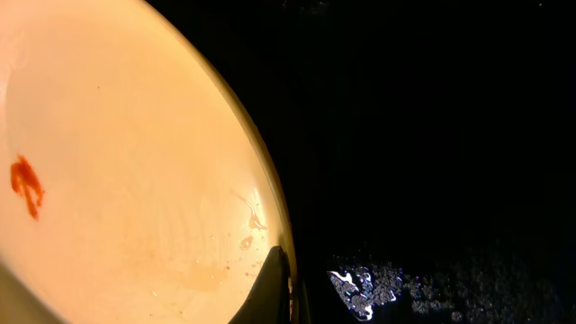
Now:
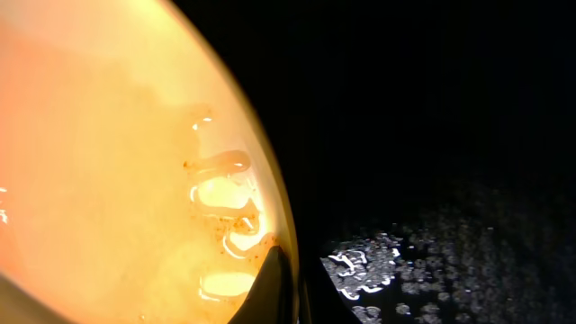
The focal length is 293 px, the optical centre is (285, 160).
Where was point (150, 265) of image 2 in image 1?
[171, 285]
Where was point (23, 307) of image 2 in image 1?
[35, 304]
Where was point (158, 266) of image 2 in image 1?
[179, 288]
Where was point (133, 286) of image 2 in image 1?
[149, 303]
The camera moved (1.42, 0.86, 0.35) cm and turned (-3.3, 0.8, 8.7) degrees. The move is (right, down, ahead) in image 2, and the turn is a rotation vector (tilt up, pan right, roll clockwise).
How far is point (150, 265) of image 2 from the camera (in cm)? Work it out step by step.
Match in image 1: (171, 285)
Lens distortion: small
Without the rotation = (171, 285) rotated by (3.3, -0.8, -8.7) degrees = (188, 282)
Parallax in x = 188 − 150 = 38 px
Pixels from centre = 188 − 285 = -97 px
Depth = (focal length × move right − pixels from centre × move ahead) / parallax = (293 × 1.42 − (-97) × 0.35) / 38 = (416.06 − (-33.95)) / 38 = 450.01 / 38 = 11.8 cm
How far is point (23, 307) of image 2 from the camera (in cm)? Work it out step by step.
Match in image 1: (35, 304)
Lens distortion: small
Without the rotation = (35, 304) rotated by (3.3, -0.8, -8.7) degrees = (59, 320)
Parallax in x = 59 − 23 = 36 px
Pixels from centre = 59 − 285 = -226 px
Depth = (focal length × move right − pixels from centre × move ahead) / parallax = (293 × 1.42 − (-226) × 0.35) / 36 = (416.06 − (-79.1)) / 36 = 495.16 / 36 = 13.8 cm
